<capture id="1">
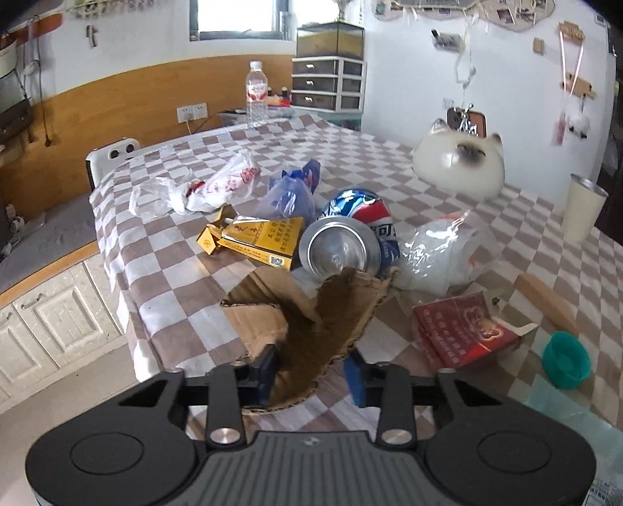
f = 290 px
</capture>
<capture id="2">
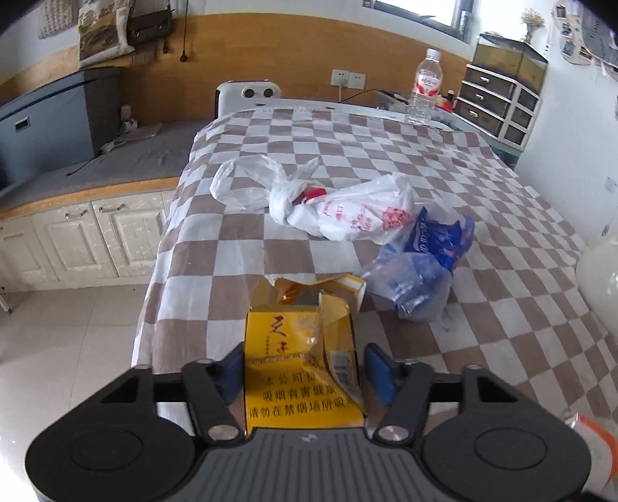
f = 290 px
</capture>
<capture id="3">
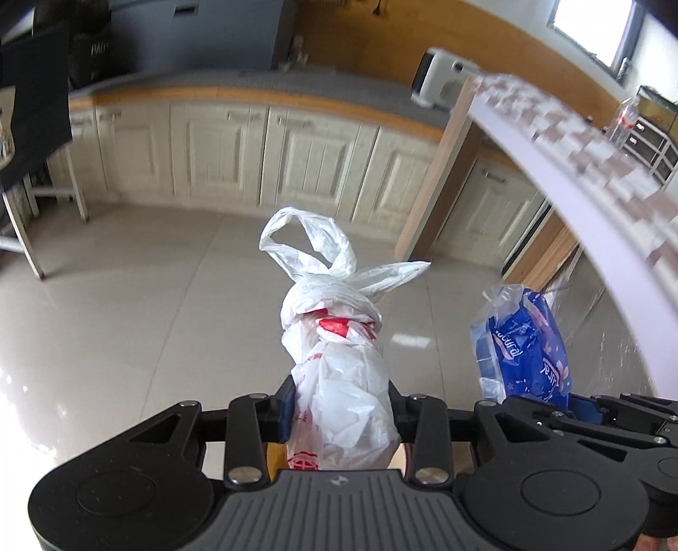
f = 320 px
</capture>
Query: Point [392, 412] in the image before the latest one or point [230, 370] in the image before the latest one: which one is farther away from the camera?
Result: point [230, 370] in the image before the latest one
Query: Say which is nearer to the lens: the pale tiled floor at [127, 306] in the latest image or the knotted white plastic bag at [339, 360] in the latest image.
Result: The closer one is the knotted white plastic bag.
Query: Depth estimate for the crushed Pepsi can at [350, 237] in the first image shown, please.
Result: The crushed Pepsi can at [350, 237] in the first image shown sits about 21.4 centimeters away.
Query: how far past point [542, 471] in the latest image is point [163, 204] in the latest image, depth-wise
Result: By about 103.4 centimeters.
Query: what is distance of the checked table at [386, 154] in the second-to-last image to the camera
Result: Its depth is about 42.6 centimeters.
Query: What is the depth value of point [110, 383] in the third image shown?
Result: Roughly 64.8 centimeters from the viewpoint.
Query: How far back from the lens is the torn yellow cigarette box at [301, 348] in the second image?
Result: 12.7 centimeters.
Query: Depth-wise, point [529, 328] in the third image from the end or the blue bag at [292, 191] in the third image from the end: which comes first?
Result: Point [529, 328] in the third image from the end is closer.
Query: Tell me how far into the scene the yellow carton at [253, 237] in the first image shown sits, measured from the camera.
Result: Roughly 24.7 centimeters from the viewpoint.
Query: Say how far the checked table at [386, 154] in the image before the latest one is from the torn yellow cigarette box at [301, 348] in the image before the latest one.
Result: That's roughly 40.3 centimeters.
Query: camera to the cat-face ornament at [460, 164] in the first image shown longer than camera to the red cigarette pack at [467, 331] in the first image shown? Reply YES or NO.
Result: YES
